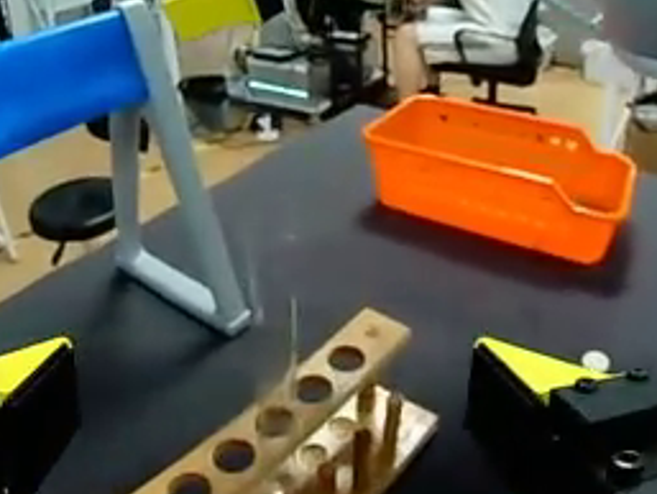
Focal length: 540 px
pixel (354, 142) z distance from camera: 30.2 inches
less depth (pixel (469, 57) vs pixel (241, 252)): Pixel (241, 252)
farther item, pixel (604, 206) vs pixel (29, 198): Pixel (29, 198)
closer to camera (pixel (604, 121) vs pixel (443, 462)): Pixel (443, 462)
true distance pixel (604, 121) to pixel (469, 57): 27.3 inches
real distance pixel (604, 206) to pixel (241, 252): 16.2 inches
